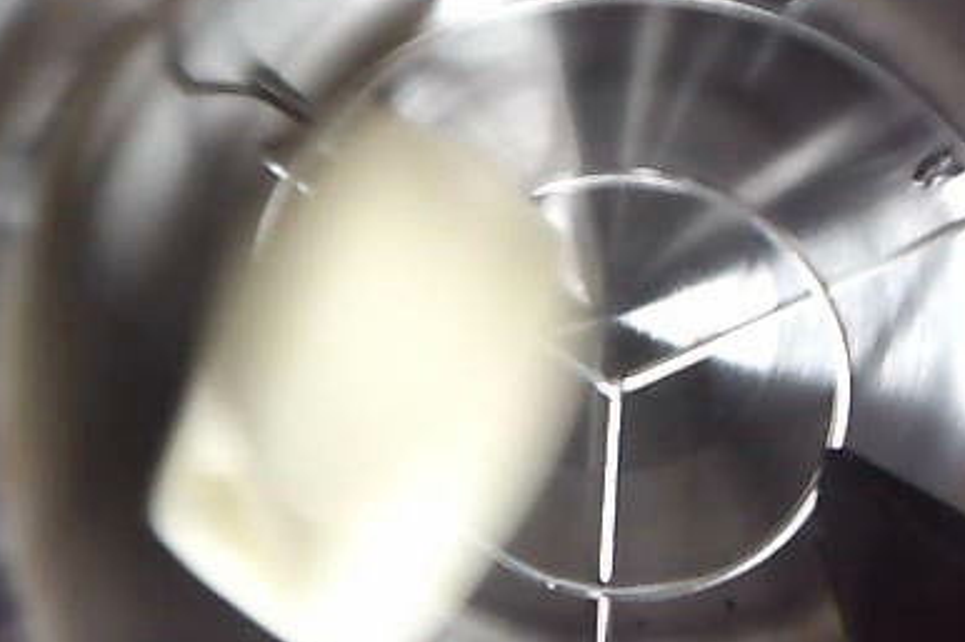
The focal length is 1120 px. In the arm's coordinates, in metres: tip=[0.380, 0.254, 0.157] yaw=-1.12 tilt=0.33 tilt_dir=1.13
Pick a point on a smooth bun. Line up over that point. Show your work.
Smooth bun: at (368, 385)
Going straight down, the gripper lands at: (406, 489)
Gap right in the picture ~ -0.005 m
Gap up in the picture ~ 0.011 m
Picture right, in the arm's axes = (cos(yaw), sin(yaw)) = (cos(-1.12), sin(-1.12)) = (0.436, -0.900)
Picture up, in the arm's axes = (-sin(yaw), cos(yaw)) = (0.900, 0.436)
Move = gap right * picture right + gap up * picture up = -0.005 * (0.436, -0.900) + 0.011 * (0.900, 0.436) = (0.008, 0.009) m
Target = tip + move = (0.380, 0.254) + (0.008, 0.009) = (0.388, 0.263) m
Length of the move = sqrt(0.008**2 + 0.009**2) = 0.012 m
Lined up before the move (within 0.02 m)? 0.012 < 0.02, so yes
